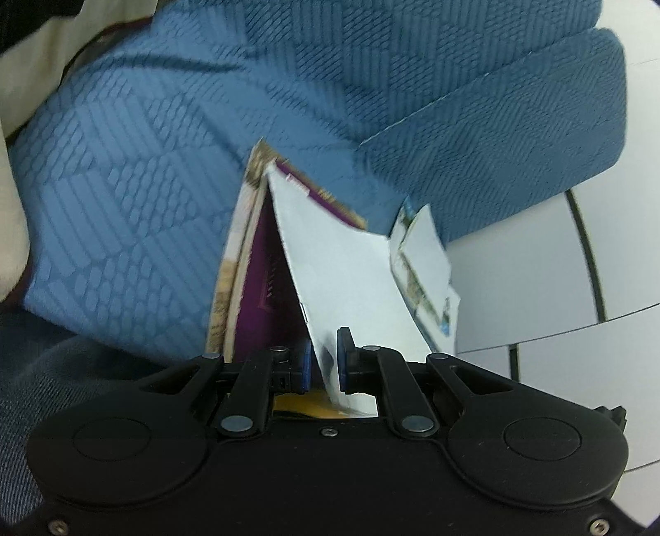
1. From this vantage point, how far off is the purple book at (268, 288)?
0.223 metres
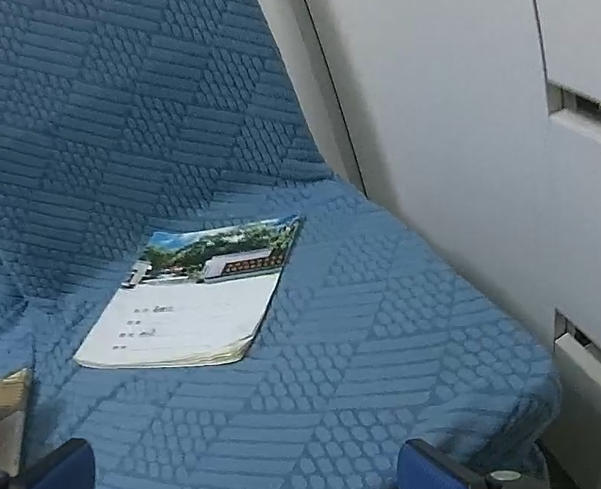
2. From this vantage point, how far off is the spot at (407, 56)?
0.475 metres
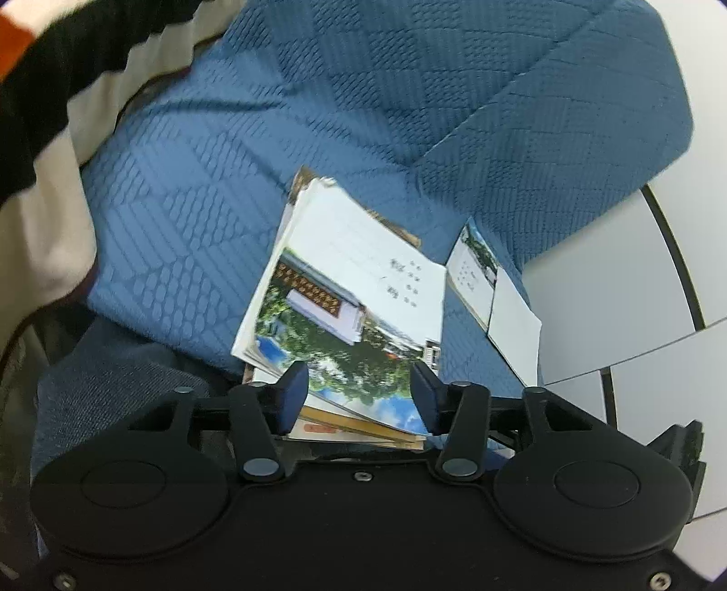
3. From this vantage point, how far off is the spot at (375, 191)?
0.461 metres
